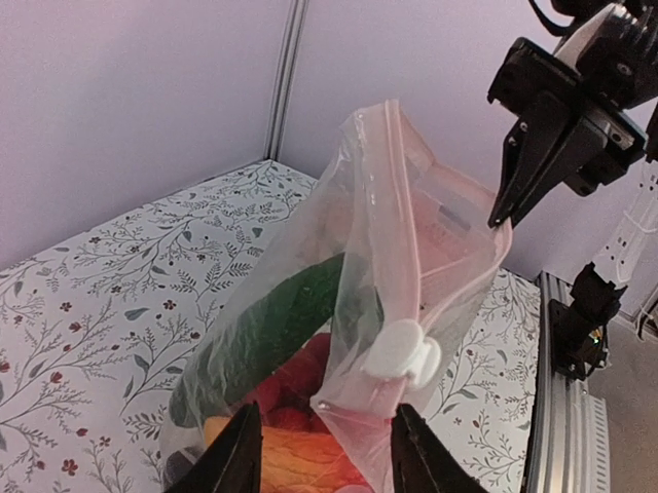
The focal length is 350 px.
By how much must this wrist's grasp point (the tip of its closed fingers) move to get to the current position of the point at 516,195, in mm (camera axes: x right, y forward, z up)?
(99, 69, 76)

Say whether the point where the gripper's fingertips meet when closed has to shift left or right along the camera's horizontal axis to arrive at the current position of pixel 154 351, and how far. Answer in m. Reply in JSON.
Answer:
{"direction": "left", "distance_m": 0.192}

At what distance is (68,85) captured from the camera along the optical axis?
0.366 meters

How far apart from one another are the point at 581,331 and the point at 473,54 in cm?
54.9

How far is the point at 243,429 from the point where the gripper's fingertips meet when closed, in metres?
0.027

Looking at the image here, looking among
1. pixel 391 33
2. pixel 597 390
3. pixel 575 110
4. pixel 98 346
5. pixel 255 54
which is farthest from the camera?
pixel 255 54

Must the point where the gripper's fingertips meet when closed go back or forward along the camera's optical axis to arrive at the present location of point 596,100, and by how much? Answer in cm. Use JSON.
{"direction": "forward", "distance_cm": 4.9}

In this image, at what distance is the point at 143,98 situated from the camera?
0.496 m

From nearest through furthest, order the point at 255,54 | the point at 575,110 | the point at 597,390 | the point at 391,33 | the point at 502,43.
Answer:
the point at 575,110 → the point at 597,390 → the point at 502,43 → the point at 391,33 → the point at 255,54

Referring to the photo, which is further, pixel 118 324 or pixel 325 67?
pixel 325 67

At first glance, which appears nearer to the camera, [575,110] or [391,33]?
[575,110]

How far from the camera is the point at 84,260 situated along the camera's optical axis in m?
0.430

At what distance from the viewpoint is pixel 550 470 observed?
11.72 inches

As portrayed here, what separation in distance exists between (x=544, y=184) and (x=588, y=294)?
16.73 inches

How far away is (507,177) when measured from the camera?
191mm

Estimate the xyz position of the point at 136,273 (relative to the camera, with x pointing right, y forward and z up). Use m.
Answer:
(-0.264, 0.438, -0.044)

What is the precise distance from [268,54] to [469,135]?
47.8 centimetres

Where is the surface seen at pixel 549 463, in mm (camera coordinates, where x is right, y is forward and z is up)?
(272, 306, -270)

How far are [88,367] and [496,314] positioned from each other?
58.9 cm

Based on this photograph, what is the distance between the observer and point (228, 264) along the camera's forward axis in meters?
0.501

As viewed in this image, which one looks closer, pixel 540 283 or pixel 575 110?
pixel 575 110

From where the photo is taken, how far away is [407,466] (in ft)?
0.255

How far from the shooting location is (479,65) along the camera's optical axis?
587mm

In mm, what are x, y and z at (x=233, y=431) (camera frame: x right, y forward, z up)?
(-23, 75, -47)

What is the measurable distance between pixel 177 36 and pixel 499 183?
2.228 ft

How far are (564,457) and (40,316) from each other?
681 mm

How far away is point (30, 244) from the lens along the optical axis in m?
0.406
